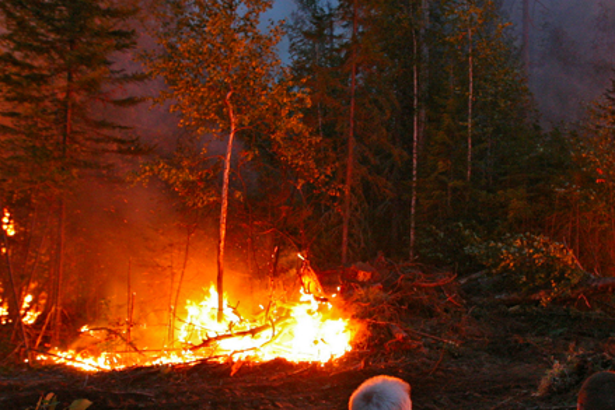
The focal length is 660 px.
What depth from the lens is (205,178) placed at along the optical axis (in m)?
16.4

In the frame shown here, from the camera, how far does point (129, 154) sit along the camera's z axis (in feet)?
57.8

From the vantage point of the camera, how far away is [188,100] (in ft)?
50.0

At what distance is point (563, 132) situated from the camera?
726 inches

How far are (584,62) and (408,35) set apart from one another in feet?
48.0

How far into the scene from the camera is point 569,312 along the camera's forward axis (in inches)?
443

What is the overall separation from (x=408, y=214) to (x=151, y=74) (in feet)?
27.8

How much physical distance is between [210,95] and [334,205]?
4756mm

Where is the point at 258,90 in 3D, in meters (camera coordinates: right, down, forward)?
(-0.94, -2.48, 15.36)

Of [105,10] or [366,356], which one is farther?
[105,10]

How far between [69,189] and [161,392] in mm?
9063

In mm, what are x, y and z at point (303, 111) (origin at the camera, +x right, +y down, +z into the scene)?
(11, -2427, 18024)

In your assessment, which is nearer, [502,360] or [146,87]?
[502,360]

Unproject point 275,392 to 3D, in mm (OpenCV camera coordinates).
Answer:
(-398, 2556, 9136)

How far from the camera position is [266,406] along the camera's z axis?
8.57 meters

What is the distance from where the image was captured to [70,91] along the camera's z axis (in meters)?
16.5

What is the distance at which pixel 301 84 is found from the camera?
18444 millimetres

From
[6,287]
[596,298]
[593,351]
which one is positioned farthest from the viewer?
[6,287]

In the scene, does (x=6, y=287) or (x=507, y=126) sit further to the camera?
(x=507, y=126)

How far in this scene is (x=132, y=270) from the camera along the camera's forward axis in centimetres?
2110

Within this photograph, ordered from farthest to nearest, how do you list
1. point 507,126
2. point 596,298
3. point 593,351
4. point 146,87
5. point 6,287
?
point 146,87 → point 507,126 → point 6,287 → point 596,298 → point 593,351

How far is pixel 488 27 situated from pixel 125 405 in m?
17.9

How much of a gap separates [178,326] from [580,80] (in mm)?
23700
